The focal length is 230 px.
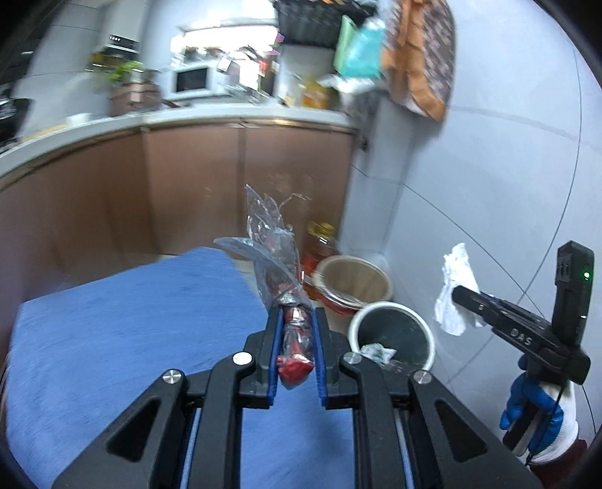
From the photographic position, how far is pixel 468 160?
1.367 ft

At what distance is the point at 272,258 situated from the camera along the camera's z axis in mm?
136

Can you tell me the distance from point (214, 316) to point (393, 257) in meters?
0.692

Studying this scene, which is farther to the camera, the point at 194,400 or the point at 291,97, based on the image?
the point at 291,97

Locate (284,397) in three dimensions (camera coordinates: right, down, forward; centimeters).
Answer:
(-1.7, 18.5, 25.4)

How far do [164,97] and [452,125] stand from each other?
5.078ft

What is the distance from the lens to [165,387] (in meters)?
0.054

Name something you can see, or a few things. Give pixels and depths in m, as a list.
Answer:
- beige bucket (354, 280): 0.929 m
- white-rimmed trash bin (391, 331): 0.649 m
- microwave (192, 79): 1.008 m
- blue table (132, 320): 0.309 m
- tissue (460, 268): 0.202 m
- amber bottle (320, 245): 0.981 m

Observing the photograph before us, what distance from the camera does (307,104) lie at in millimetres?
1146

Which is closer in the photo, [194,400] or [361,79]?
[194,400]

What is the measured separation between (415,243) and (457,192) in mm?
241

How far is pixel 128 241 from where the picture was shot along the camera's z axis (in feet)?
2.477

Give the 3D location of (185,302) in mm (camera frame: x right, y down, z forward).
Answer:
(-197, 88, 366)

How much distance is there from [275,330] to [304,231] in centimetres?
96.3

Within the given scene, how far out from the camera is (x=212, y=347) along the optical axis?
303 mm

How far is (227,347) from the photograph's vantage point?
1.005 feet

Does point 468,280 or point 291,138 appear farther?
point 291,138

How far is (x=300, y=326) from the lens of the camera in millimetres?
107
